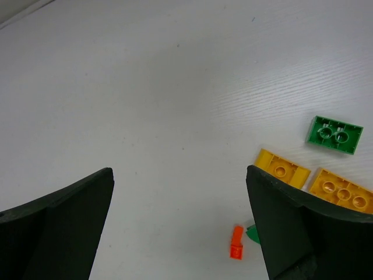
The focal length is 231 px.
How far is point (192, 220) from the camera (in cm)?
32.7
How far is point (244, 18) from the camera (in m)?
0.309
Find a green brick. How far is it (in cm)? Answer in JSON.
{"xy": [333, 134], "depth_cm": 25.6}
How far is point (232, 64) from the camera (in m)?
0.313
